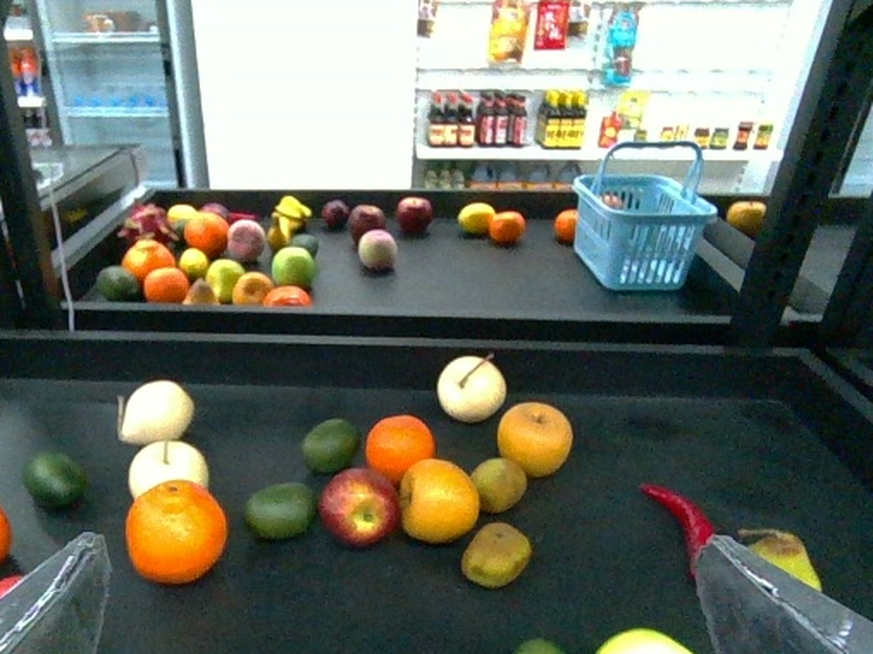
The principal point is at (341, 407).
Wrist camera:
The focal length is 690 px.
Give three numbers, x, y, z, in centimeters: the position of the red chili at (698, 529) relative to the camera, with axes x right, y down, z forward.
(36.7, 12.5, 70.0)
